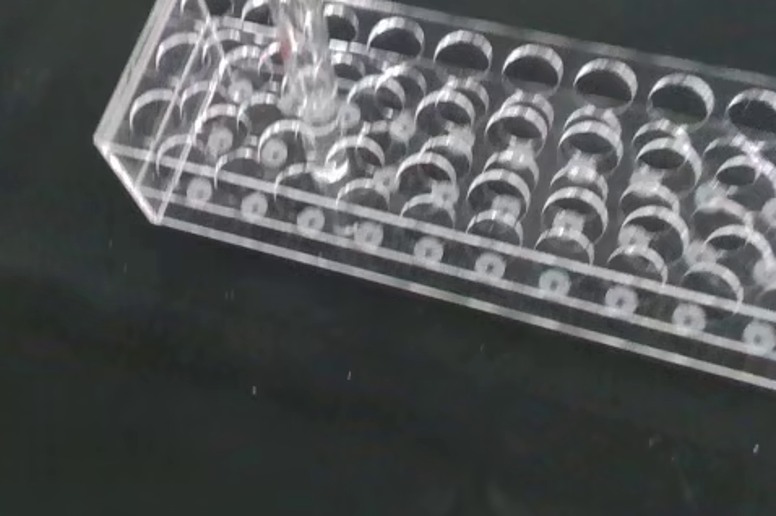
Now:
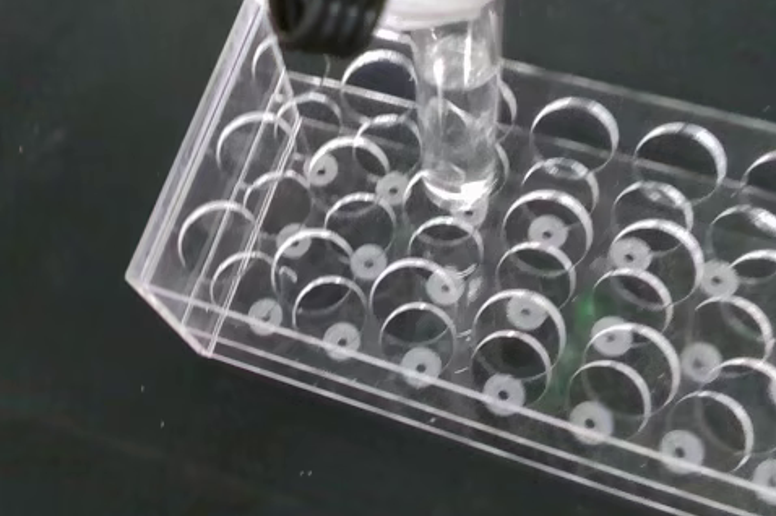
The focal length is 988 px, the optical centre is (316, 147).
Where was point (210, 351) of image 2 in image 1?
[160, 216]
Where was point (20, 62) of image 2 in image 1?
[15, 22]
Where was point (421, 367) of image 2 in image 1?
[310, 221]
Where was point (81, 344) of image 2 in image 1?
[65, 217]
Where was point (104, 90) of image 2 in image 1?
[80, 40]
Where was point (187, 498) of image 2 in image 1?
[143, 316]
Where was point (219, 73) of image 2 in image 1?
[161, 2]
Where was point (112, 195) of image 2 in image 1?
[86, 114]
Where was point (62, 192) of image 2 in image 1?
[49, 113]
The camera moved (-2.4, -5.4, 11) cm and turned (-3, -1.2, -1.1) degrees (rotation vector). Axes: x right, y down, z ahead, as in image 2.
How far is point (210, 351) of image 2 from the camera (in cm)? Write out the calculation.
Same point in image 1: (160, 216)
Lens distortion: small
With the camera's turn undone = (160, 216) rotated by (3, 1.2, 1.1) degrees = (181, 161)
Disparity in y = 161 − 351 = -190 px
Pixels from centre = 161 − 147 = 14 px
Depth = (focal length × move down − pixels from centre × move ahead) / disparity = (988 × (-5.4) − 14 × 11) / (-190) = (-5335.2 − 154) / (-190) = -5489.2 / (-190) = 28.9 cm
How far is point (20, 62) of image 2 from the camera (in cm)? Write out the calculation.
Same point in image 1: (15, 22)
Lens distortion: small
With the camera's turn undone = (15, 22) rotated by (3, 1.2, 1.1) degrees = (38, -36)
Disparity in y = -36 − 62 = -98 px
Pixels from centre = -36 − 147 = -183 px
Depth = (focal length × move down − pixels from centre × move ahead) / disparity = (988 × (-5.4) − (-183) × 11) / (-98) = (-5335.2 − (-2013)) / (-98) = -3322.2 / (-98) = 33.9 cm
